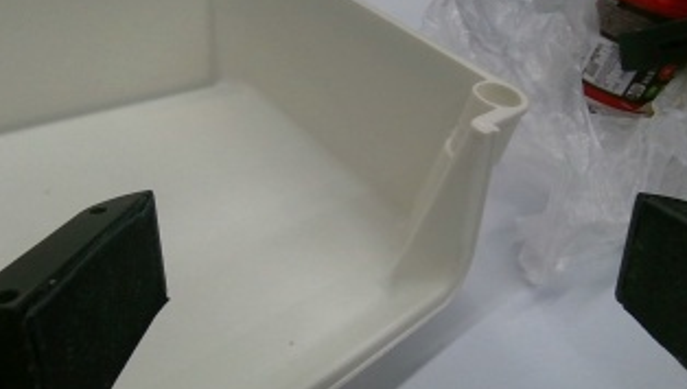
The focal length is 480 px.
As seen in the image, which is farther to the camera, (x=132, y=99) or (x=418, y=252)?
(x=132, y=99)

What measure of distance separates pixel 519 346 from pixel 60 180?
0.685 ft

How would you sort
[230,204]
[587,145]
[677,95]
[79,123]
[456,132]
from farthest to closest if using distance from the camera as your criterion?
[677,95], [79,123], [230,204], [587,145], [456,132]

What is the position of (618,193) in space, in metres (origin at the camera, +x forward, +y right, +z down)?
(0.200, 0.116, 0.000)

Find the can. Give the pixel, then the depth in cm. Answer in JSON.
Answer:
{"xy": [646, 5], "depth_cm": 27.2}

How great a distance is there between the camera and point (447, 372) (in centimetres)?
17.3

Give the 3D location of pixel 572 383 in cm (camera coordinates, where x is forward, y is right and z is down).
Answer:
(17.7, 8.6, 7.1)

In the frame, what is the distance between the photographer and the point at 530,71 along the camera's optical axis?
0.792 feet

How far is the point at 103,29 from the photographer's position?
232 millimetres

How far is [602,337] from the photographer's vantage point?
19.5 cm

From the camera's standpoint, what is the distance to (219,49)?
0.907 feet

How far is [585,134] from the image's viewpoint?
0.197 m

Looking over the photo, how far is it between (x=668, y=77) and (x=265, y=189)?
0.245 m

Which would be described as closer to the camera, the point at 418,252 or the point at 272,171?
the point at 418,252

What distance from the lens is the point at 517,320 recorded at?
19.5 centimetres

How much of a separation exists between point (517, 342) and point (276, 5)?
195 mm

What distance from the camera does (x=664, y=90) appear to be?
0.285m

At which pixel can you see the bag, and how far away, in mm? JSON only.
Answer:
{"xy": [559, 158], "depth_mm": 199}

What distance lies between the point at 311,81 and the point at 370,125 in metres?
0.044
